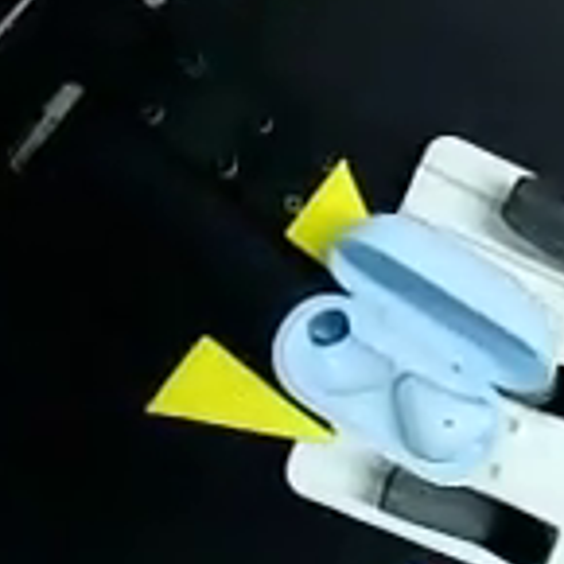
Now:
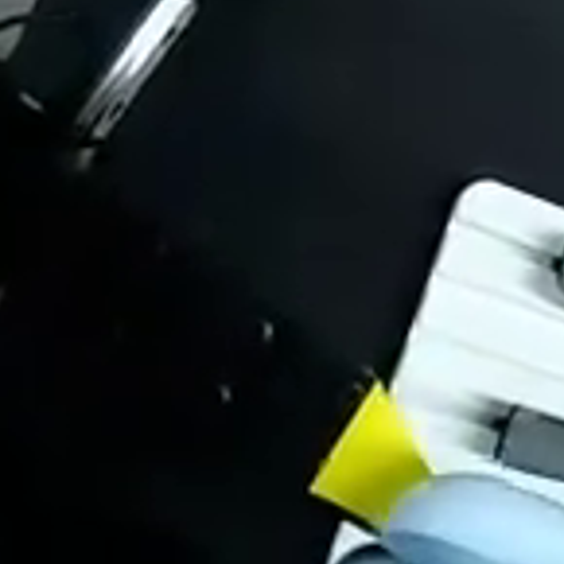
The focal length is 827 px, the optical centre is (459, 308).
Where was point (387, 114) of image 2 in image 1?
[371, 80]
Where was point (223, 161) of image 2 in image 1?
[232, 107]
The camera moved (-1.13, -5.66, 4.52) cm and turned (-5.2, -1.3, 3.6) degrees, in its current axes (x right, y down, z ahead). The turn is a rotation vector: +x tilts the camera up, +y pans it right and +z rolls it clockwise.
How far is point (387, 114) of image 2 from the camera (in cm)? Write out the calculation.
In image 1: (371, 80)
Lens distortion: too large to triangulate
Estimated depth: about 28.5 cm
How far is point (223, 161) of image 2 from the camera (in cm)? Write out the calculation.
In image 1: (232, 107)
Lens distortion: too large to triangulate
Estimated depth: about 27.6 cm
